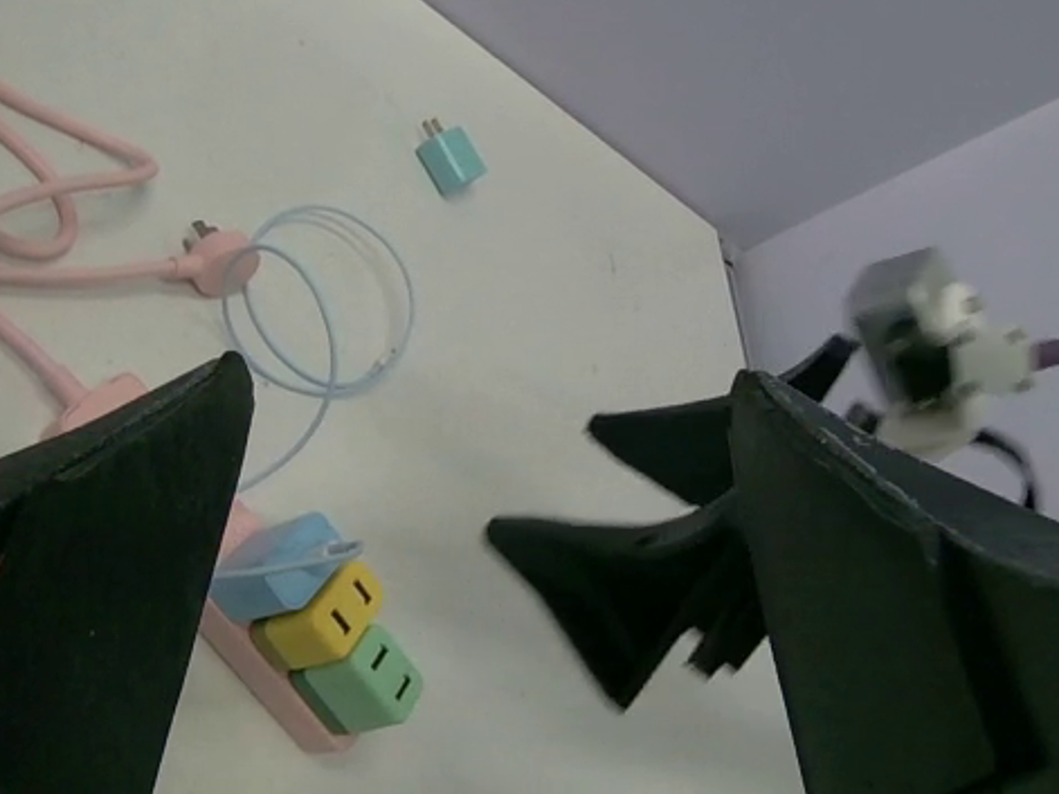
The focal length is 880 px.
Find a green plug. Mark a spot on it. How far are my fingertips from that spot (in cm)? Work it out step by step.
Where the fingertips would meet: pixel (487, 385), depth: about 14.9 cm
Green plug: pixel (360, 680), depth: about 37.4 cm
Forward = object depth - fingertip depth = 37.4 - 14.9 = 22.5 cm
Right of the fingertips: about -6.3 cm
Down from the fingertips: about 15.3 cm
Distance = sqrt(forward^2 + right^2 + down^2) = sqrt(22.5^2 + (-6.3)^2 + 15.3^2) = 27.9 cm
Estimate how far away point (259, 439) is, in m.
0.469
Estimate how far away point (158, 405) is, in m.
0.118
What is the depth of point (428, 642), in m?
0.499
